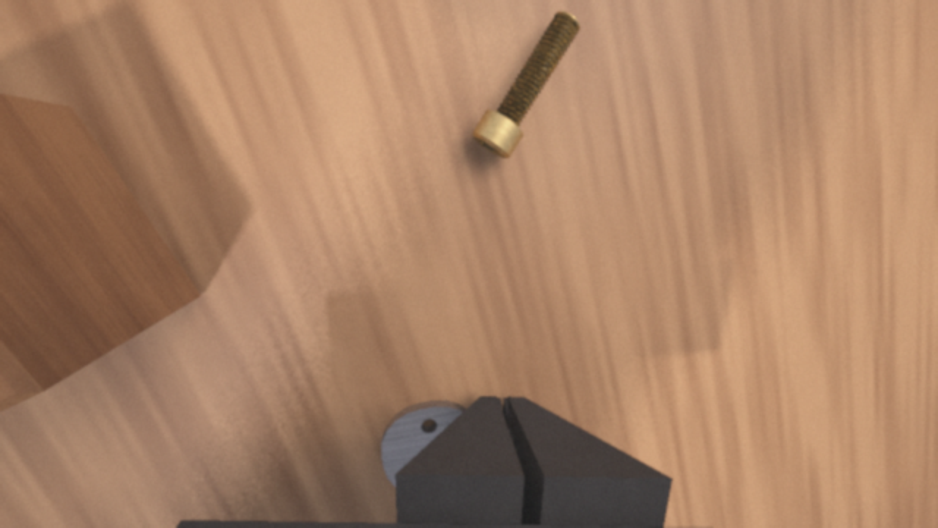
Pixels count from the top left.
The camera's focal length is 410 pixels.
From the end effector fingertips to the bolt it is 2.9 in.
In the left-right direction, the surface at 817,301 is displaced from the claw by 3.4 in to the right.
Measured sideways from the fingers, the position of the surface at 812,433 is 3.7 in to the right.
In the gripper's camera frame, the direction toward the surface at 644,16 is up.
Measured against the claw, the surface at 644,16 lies right.
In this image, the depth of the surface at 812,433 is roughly 4.8 in.
